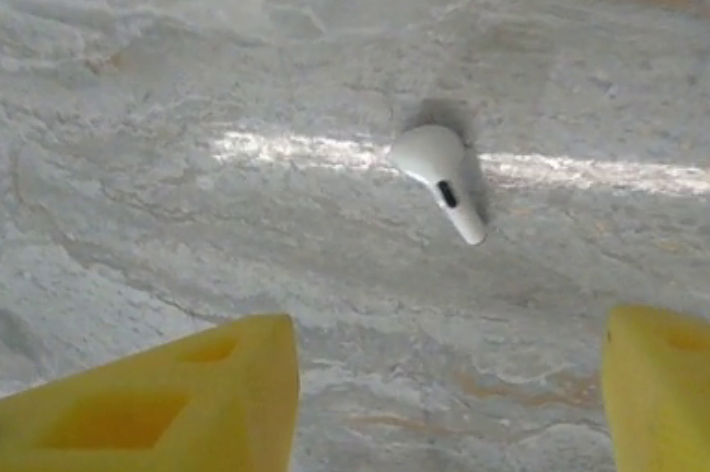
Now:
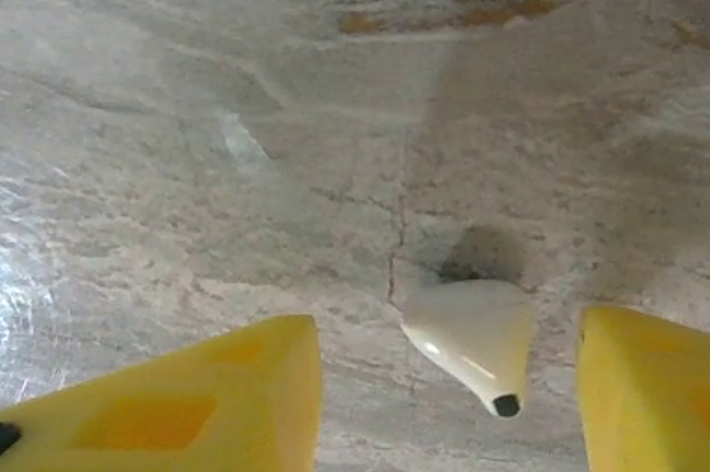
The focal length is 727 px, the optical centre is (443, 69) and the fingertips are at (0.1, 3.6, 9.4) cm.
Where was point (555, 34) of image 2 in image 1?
out of view
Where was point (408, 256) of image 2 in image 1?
[397, 125]
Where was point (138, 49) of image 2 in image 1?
[260, 9]
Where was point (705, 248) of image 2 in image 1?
[556, 99]
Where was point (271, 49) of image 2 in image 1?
[315, 0]
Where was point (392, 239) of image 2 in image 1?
[387, 114]
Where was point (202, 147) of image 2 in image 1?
[290, 63]
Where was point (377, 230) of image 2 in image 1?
[378, 108]
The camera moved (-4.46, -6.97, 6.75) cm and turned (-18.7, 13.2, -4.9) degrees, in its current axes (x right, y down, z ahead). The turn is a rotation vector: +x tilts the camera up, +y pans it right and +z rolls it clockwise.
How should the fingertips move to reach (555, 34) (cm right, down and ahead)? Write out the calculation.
In image 1: out of view, so can't triangulate
Depth by eye ≈ 7.4 cm
Right of the camera = (x − centre x) × depth / focal length = (555 − 443) × 7.4 / 727 = 1.1 cm
Down from the camera = (y − centre y) × depth / focal length = (34 − 69) × 7.4 / 727 = -0.4 cm
From the fingertips = (right, down, depth) − fingertips = (1.1, -0.4, 7.4) − (0.1, 3.6, 9.4) = (1.0, -4.0, -2.0) cm
Between the fingers? no
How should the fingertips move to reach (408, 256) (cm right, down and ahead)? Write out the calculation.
In image 1: (397, 125)
Lens distortion: small
With the camera's turn undone = (397, 125) rotated by (18.7, -13.2, 4.9) degrees = (223, -132)
Parallax in y = -132 − 256 = -388 px
Pixels from centre = -132 − 69 = -201 px
Depth = (focal length × move down − pixels from centre × move ahead) / parallax = (727 × (-6.97) − (-201) × 6.75) / (-388) = (-5067.19 − (-1356.75)) / (-388) = -3710.44 / (-388) = 9.6 cm
Right of the camera = (x − centre x) × depth / focal length = (408 − 443) × 9.6 / 727 = -0.5 cm
Down from the camera = (y − centre y) × depth / focal length = (256 − 69) × 9.6 / 727 = 2.5 cm
From the fingertips = (right, down, depth) − fingertips = (-0.5, 2.5, 9.6) − (0.1, 3.6, 9.4) = (-0.6, -1.1, 0.2) cm
Between the fingers? maybe
